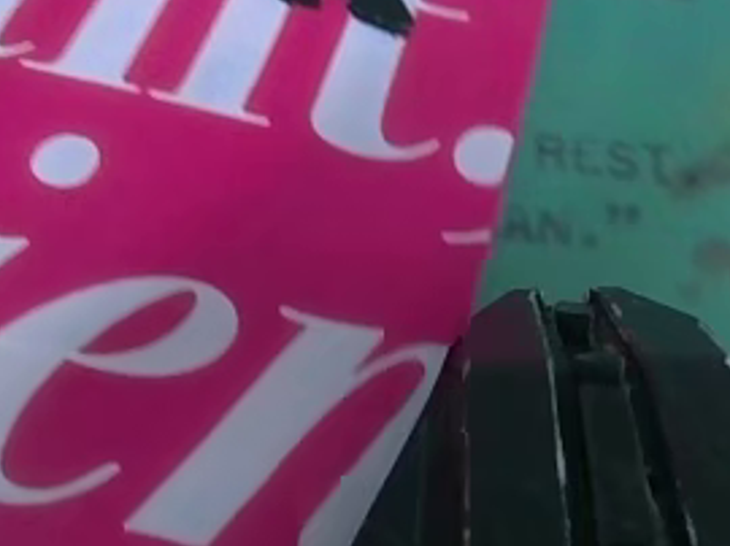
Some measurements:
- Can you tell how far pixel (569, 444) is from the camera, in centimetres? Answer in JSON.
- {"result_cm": 7.2}
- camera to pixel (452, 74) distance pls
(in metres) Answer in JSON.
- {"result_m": 0.116}
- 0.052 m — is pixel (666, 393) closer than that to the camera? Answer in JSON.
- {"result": false}
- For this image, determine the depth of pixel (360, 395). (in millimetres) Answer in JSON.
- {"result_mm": 95}
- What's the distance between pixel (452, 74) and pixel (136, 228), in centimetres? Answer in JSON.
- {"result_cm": 3.8}
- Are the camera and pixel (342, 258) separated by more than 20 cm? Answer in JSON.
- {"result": false}
